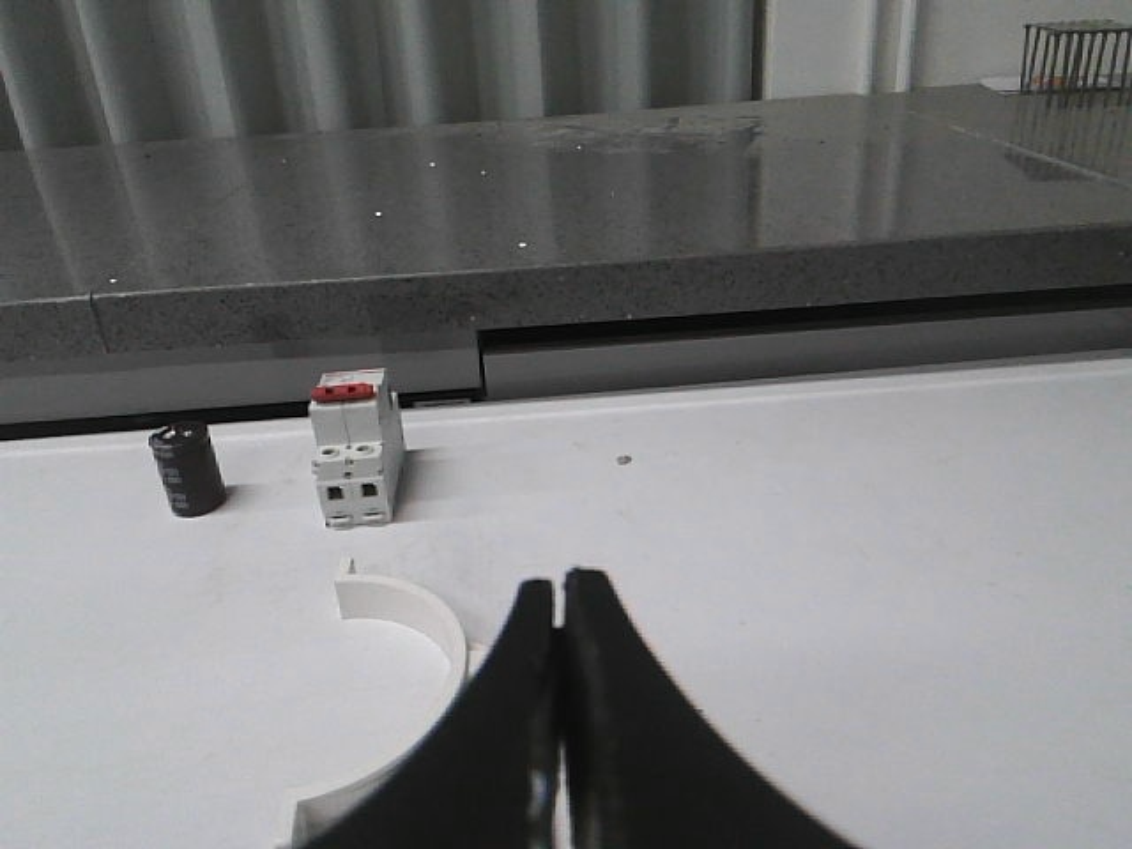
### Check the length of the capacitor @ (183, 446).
0.053 metres or so.

